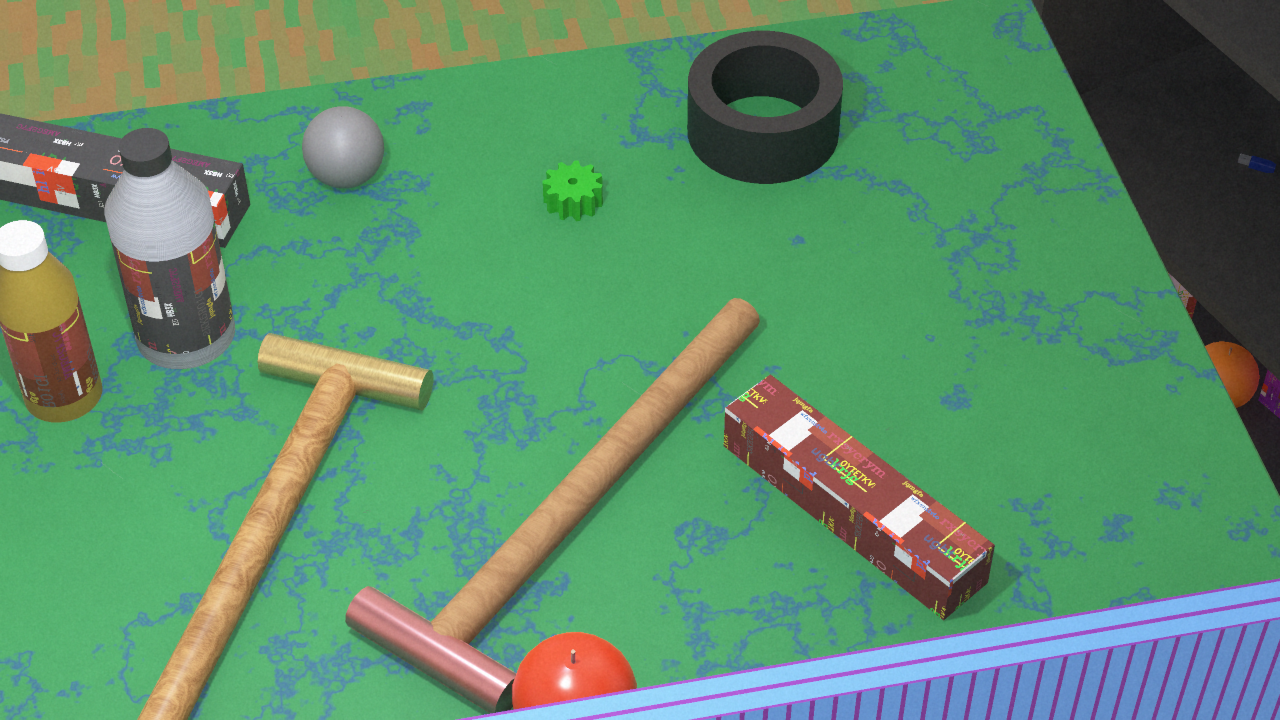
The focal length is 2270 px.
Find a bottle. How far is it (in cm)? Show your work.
Position in the image: (168, 256)
Opposite edges: (116, 260), (217, 235)
Apparent span = sqrt((217 - 116)^2 + (260 - 235)^2) = 104 px
Real span: about 6.4 cm
Depth = focal length * real span / apparent span = 2270 * 6.4 / 104 = 139.7 cm
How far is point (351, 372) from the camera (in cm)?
144.0
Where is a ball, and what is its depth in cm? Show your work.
Position in the image: (343, 147)
Opposite edges: (325, 111), (361, 184)
Apparent span = sqrt((361 - 325)^2 + (184 - 111)^2) = 81 px
Real span: about 5.5 cm
Depth = focal length * real span / apparent span = 2270 * 5.5 / 81 = 154.1 cm
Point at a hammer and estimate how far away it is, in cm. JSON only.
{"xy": [278, 499], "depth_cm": 137.0}
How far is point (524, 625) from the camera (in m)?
1.34
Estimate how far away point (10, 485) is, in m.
1.41
